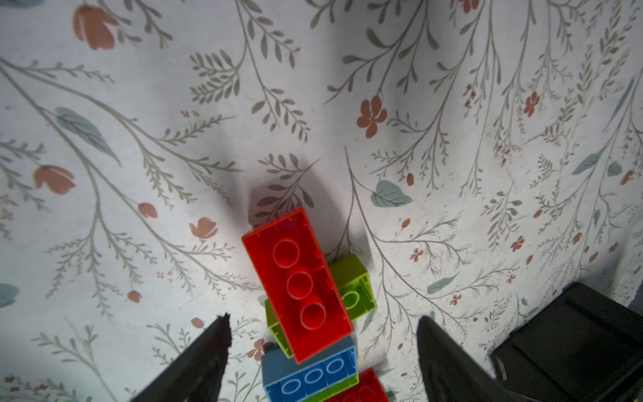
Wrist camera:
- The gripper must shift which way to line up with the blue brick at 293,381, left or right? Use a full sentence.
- Relative to the end effector, the blue brick at 293,381 falls on the left.
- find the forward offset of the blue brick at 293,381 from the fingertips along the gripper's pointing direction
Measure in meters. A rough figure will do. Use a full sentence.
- Only counting the approach direction, the blue brick at 293,381 is forward of the fingertip plane by 0.02 meters.
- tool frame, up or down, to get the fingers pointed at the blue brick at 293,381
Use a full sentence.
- In the tool frame, the vertical direction toward the blue brick at 293,381 is down.
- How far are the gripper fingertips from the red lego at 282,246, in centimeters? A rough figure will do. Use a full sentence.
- The Euclidean distance from the gripper fingertips to the red lego at 282,246 is 4 centimeters.
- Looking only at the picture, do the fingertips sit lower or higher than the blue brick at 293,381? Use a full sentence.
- In the picture, the fingertips appear higher than the blue brick at 293,381.
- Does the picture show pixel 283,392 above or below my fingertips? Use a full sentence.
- In the picture, pixel 283,392 is below the fingertips.
